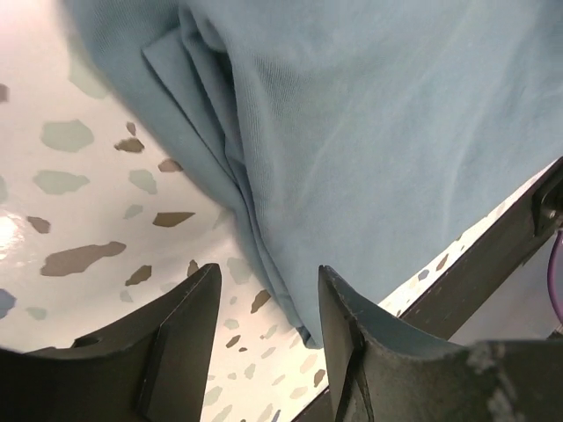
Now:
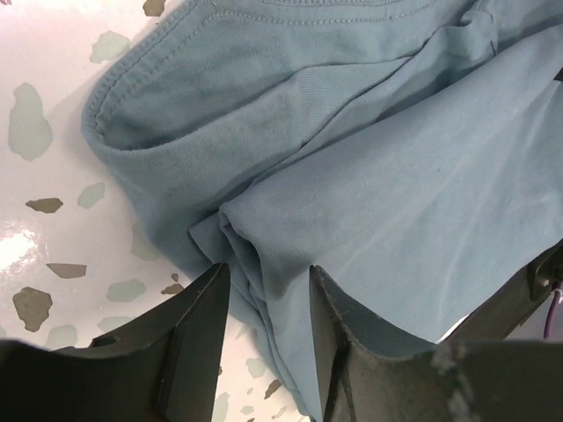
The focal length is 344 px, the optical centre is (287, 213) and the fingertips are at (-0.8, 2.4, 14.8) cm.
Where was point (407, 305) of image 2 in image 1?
[410, 200]
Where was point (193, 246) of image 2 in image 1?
[152, 76]
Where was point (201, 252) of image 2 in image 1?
[163, 86]
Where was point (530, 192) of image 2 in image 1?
[544, 83]
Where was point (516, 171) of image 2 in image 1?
[529, 57]
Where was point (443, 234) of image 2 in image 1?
[450, 116]
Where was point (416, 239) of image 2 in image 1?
[420, 116]
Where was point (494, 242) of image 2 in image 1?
[508, 138]
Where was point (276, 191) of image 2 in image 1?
out of view
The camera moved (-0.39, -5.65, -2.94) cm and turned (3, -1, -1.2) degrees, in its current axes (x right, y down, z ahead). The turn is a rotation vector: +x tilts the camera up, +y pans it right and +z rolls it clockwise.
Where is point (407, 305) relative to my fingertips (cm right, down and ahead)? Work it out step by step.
Match in image 1: (410, 200)
Lens distortion: small
With the camera's turn undone = (410, 200) rotated by (-3, 1, 1.2) degrees = (417, 221)
Shift in y = 221 - 305 = -84 px
Pixels from centre = 221 - 213 = 8 px
Depth = (focal length * move down - pixels from centre * move ahead) / shift = (344 * (-5.65) - 8 * (-2.94)) / (-84) = (-1943.6 - (-23.52)) / (-84) = -1920.08 / (-84) = 22.9 cm
Right of the camera = (x - centre x) * depth / focal length = (407 - 287) * 22.9 / 344 = 8.0 cm
Down from the camera = (y - centre y) * depth / focal length = (305 - 213) * 22.9 / 344 = 6.1 cm
Offset = (right, down, depth) - fingertips = (8.0, 6.1, 22.9) - (-0.8, 2.4, 14.8) = (8.8, 3.7, 8.1) cm
Between the fingers? no
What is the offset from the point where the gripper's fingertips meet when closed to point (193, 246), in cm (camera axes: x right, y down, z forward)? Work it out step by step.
Match in image 1: (152, 76)
Lens distortion: small
With the camera's turn undone = (152, 76) rotated by (-3, 1, 1.2) degrees = (164, 95)
Shift in y = 95 - 246 = -151 px
Pixels from centre = 95 - 213 = -118 px
Depth = (focal length * move down - pixels from centre * move ahead) / shift = (344 * (-5.65) - (-118) * (-2.94)) / (-151) = (-1943.6 - 346.92) / (-151) = -2290.52 / (-151) = 15.2 cm
Right of the camera = (x - centre x) * depth / focal length = (193 - 287) * 15.2 / 344 = -4.2 cm
Down from the camera = (y - centre y) * depth / focal length = (246 - 213) * 15.2 / 344 = 1.5 cm
Offset = (right, down, depth) - fingertips = (-4.2, 1.5, 15.2) - (-0.8, 2.4, 14.8) = (-3.4, -0.9, 0.4) cm
Between the fingers? maybe
